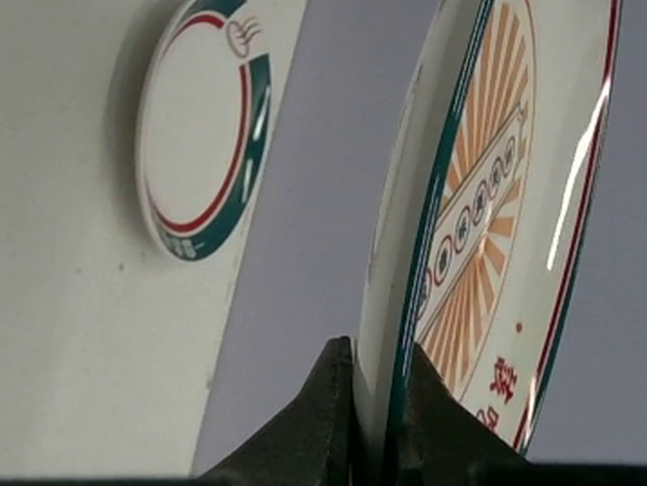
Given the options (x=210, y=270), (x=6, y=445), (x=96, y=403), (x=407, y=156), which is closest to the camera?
(x=407, y=156)

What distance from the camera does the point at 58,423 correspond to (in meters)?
0.445

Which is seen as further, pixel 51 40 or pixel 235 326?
pixel 235 326

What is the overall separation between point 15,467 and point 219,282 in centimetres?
25.7

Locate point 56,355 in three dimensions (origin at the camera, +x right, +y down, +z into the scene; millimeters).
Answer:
(-156, 66, 429)

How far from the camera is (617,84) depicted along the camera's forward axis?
2.048 feet

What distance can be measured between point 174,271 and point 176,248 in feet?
0.137

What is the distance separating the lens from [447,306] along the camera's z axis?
0.170 meters

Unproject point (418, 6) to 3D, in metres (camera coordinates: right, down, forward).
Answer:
(0.092, -0.228, 0.680)

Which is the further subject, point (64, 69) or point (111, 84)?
point (111, 84)

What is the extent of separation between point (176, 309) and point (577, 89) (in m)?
0.418

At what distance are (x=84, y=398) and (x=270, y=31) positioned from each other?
34.8 cm

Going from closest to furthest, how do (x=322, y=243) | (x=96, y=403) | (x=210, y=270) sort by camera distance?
1. (x=96, y=403)
2. (x=210, y=270)
3. (x=322, y=243)

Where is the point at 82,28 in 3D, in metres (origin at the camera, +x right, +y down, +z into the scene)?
(-0.129, -0.116, 0.391)

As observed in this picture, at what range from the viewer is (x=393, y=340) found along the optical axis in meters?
0.102

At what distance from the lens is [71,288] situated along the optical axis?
1.410 ft

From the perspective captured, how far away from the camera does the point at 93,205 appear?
0.434 m

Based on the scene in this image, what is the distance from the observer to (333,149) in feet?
2.225

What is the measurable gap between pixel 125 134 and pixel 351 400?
377 mm

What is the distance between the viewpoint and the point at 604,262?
0.605 meters

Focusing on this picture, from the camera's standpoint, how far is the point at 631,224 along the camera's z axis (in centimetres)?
60.4

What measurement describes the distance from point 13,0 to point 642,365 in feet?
1.737

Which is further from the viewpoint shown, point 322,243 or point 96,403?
point 322,243
